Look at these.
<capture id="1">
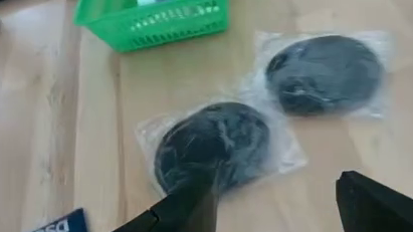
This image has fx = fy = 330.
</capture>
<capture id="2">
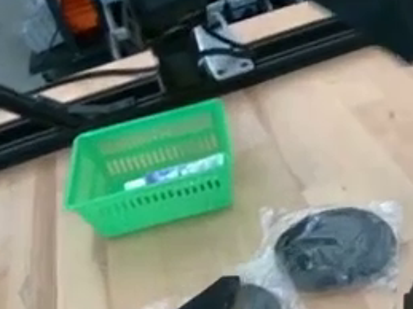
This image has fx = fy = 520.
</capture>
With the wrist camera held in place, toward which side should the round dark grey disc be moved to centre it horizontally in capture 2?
left

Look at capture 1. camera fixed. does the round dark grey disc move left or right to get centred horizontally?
left

